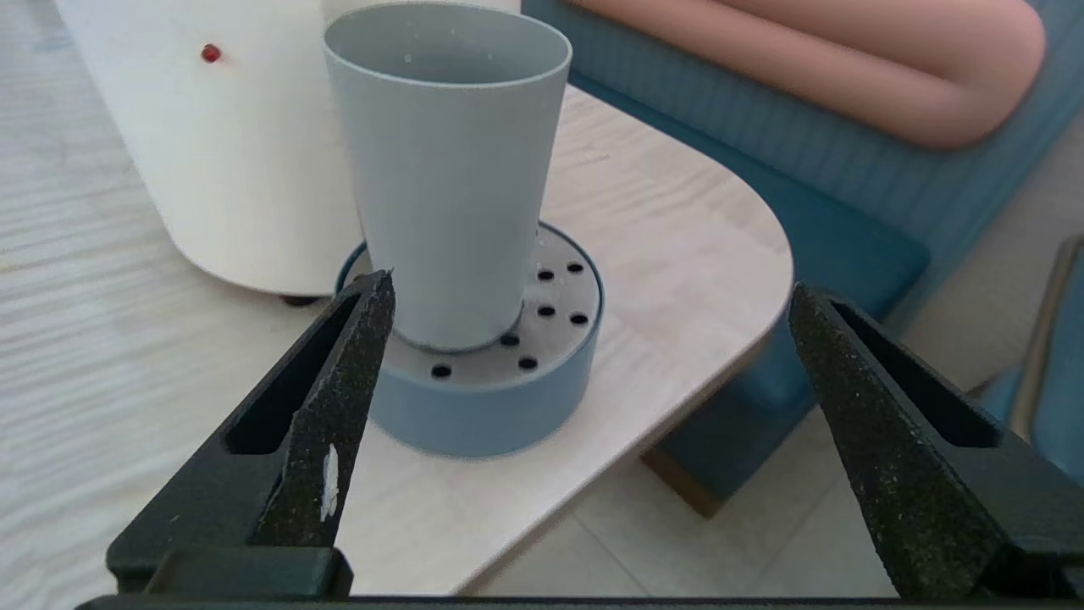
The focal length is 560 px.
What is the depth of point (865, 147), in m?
0.923
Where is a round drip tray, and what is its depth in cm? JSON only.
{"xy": [483, 416], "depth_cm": 21.7}
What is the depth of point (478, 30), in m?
0.195
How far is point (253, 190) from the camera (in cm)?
23.5
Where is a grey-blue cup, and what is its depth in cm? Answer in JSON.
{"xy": [448, 169], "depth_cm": 16.3}
